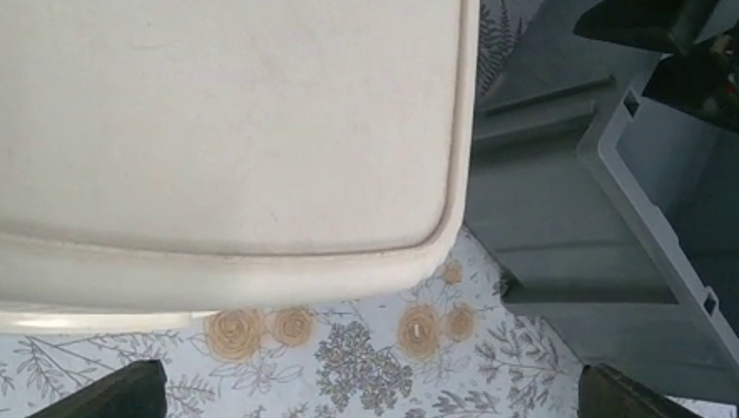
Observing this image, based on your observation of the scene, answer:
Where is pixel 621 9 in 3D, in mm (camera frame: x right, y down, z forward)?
(136, -107, 396)

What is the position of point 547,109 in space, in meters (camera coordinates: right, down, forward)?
(0.114, -0.062, 0.463)

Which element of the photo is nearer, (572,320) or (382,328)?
(382,328)

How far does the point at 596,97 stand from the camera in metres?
0.43

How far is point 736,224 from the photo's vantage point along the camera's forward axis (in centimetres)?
66.5

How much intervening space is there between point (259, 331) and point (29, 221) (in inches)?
10.31

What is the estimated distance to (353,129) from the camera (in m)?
0.25

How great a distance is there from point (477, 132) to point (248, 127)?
31.3cm

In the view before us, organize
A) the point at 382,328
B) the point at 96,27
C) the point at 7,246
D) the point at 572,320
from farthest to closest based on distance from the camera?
the point at 572,320 → the point at 382,328 → the point at 96,27 → the point at 7,246

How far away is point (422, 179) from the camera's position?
26.8cm

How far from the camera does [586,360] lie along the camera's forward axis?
61.6 cm

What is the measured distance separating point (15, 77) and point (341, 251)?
110 mm

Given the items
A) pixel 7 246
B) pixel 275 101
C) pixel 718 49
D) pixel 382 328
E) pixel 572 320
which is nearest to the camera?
pixel 7 246

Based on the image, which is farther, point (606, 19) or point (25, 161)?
point (606, 19)

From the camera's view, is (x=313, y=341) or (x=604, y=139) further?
(x=313, y=341)

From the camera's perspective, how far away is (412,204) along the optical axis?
26.4 cm

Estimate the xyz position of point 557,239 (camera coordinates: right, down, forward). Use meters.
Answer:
(0.132, 0.022, 0.500)

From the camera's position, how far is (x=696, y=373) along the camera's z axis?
1.730 feet

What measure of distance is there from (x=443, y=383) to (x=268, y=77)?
34.9 centimetres

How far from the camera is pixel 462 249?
1.800 feet

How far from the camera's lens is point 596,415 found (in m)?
0.13

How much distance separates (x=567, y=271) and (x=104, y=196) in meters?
0.40
